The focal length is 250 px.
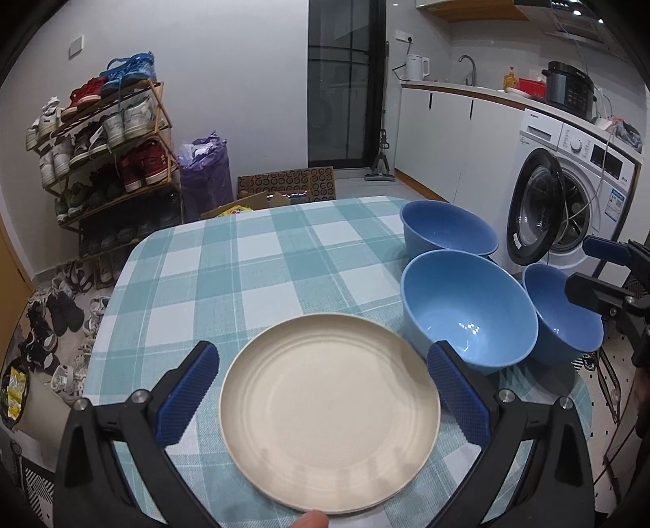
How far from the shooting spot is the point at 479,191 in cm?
122.0

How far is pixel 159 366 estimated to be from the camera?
24.4cm

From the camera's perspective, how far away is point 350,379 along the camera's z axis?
9.56 inches

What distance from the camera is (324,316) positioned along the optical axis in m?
0.263

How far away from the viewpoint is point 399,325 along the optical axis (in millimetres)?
310

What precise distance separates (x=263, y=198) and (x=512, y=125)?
131.7 centimetres

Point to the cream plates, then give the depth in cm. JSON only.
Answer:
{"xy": [330, 412], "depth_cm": 21.4}

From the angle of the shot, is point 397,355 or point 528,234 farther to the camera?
point 528,234

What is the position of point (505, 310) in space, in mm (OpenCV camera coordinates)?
(228, 51, 247)

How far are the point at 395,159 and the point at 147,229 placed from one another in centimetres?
197.0

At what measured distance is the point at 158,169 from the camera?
0.766 meters

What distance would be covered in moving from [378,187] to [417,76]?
1020 millimetres

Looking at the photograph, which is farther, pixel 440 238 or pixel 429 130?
pixel 429 130

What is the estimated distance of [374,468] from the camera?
0.548 feet

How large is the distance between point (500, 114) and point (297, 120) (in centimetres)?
109.1

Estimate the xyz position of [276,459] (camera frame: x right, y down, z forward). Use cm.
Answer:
(-4.1, 16.9, 17.2)

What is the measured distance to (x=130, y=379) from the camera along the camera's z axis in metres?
0.222

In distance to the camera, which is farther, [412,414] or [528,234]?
[528,234]
